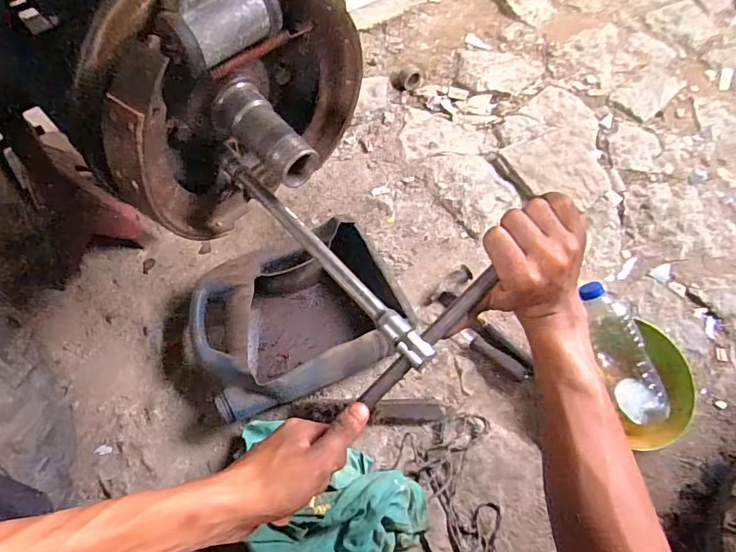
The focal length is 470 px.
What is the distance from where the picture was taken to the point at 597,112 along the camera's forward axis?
3.399 feet

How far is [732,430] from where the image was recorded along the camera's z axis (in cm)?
71.8

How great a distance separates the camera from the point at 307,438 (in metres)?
0.35

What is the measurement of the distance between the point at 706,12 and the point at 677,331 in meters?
0.87

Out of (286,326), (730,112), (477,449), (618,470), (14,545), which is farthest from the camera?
(730,112)

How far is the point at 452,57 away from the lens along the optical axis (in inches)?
43.21

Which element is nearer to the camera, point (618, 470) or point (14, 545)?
point (14, 545)

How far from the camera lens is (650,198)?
917mm

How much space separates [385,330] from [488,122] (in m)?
0.78

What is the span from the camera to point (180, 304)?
29.71 inches

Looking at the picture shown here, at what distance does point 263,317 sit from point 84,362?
280 millimetres

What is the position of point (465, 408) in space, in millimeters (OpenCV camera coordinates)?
(146, 201, 694)

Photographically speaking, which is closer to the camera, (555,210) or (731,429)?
(555,210)

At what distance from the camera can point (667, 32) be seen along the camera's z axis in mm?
1142

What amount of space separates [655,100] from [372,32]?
0.64m

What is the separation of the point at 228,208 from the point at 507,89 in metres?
0.78

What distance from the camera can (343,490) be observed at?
57.2cm

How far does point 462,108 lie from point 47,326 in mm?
887

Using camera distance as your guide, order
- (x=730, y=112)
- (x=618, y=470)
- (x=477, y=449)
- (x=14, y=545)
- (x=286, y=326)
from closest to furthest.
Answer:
(x=14, y=545) < (x=618, y=470) < (x=477, y=449) < (x=286, y=326) < (x=730, y=112)

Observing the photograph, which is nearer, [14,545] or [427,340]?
[14,545]

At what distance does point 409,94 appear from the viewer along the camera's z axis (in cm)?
103.1

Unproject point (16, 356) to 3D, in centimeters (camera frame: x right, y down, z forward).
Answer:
(-40.9, 9.4, 52.8)

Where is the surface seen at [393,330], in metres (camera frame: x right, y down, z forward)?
(0.020, 0.045, 0.380)
